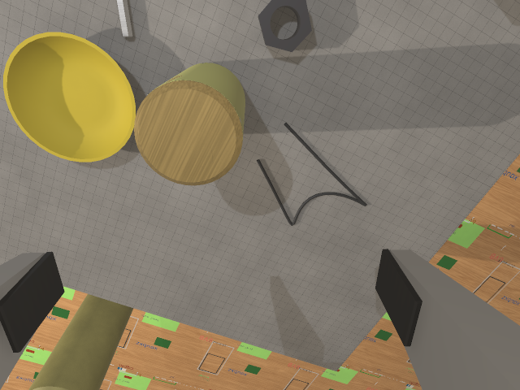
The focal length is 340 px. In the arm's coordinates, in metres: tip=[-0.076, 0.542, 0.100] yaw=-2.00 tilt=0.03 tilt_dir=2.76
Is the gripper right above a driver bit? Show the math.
Driver bit: at (123, 18)
Where the gripper would land: (235, 152)
Error right in the image ≈ -0.094 m
Error up in the image ≈ 0.075 m
Image right, in the arm's axes = (cos(yaw), sin(yaw)) = (cos(-2.00), sin(-2.00)) = (-0.416, -0.909)
Image up, in the arm's axes = (-sin(yaw), cos(yaw)) = (0.909, -0.416)
Move = error right × image right + error up × image up = -0.094 × (-0.416, -0.909) + 0.075 × (0.909, -0.416) = (0.107, 0.054) m
Target = tip + move = (-0.076, 0.542) + (0.107, 0.054) = (0.031, 0.596) m
Distance to move = √(0.107² + 0.054²) = 0.120 m
Lined up (within 0.02 m)? 0.120 ≥ 0.02, so no
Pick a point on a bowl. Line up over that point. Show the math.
Bowl: at (69, 97)
Where the gripper would land: (235, 152)
Error right in the image ≈ -0.154 m
Error up in the image ≈ 0.012 m
Image right, in the arm's axes = (cos(yaw), sin(yaw)) = (cos(-2.00), sin(-2.00)) = (-0.416, -0.909)
Image up, in the arm's axes = (-sin(yaw), cos(yaw)) = (0.909, -0.416)
Move = error right × image right + error up × image up = -0.154 × (-0.416, -0.909) + 0.012 × (0.909, -0.416) = (0.075, 0.135) m
Target = tip + move = (-0.076, 0.542) + (0.075, 0.135) = (-0.001, 0.677) m
Distance to move = √(0.075² + 0.135²) = 0.154 m
Lined up already (within 0.02 m)? 0.154 ≥ 0.02, so no
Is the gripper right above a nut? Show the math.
Nut: at (301, 27)
Where the gripper would land: (235, 152)
Error right in the image ≈ 0.049 m
Error up in the image ≈ 0.070 m
Image right, in the arm's axes = (cos(yaw), sin(yaw)) = (cos(-2.00), sin(-2.00)) = (-0.416, -0.909)
Image up, in the arm's axes = (-sin(yaw), cos(yaw)) = (0.909, -0.416)
Move = error right × image right + error up × image up = 0.049 × (-0.416, -0.909) + 0.070 × (0.909, -0.416) = (0.043, -0.074) m
Target = tip + move = (-0.076, 0.542) + (0.043, -0.074) = (-0.033, 0.468) m
Distance to move = √(0.043² + (-0.074)²) = 0.086 m
Lined up (within 0.02 m)? 0.086 ≥ 0.02, so no
